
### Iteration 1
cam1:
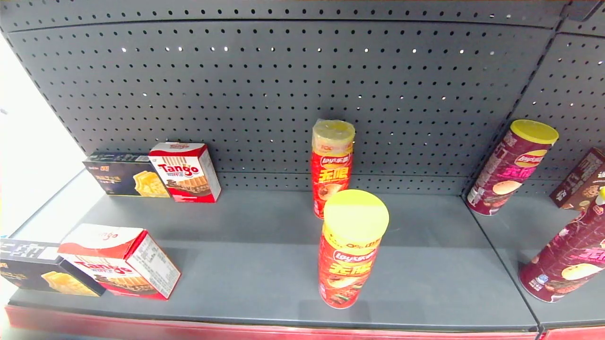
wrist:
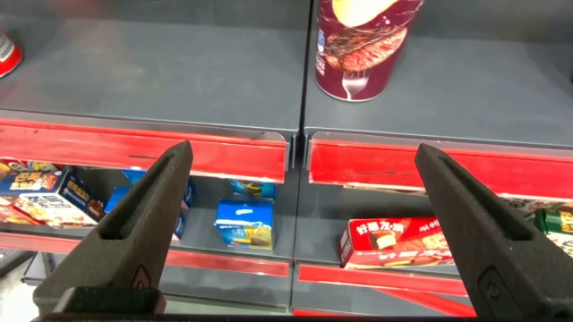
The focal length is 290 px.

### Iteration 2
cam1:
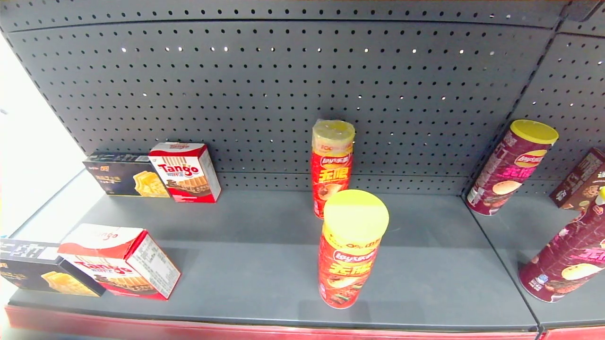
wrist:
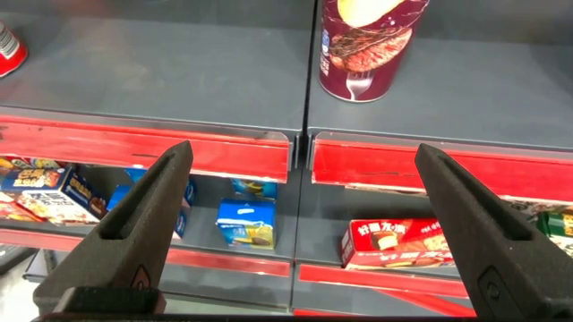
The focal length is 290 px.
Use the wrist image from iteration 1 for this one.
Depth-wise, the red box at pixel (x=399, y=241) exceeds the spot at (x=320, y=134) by 24.0cm.
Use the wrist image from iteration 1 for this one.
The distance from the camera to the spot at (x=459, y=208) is 9.2cm.
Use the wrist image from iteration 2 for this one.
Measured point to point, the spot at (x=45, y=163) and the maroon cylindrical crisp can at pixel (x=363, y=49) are 58.2cm apart.
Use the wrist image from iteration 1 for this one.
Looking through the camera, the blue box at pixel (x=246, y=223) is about 48.0cm away.
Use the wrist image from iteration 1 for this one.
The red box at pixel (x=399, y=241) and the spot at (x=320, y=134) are 32.5cm apart.
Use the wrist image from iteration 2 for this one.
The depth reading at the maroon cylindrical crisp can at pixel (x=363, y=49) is 20.8cm.
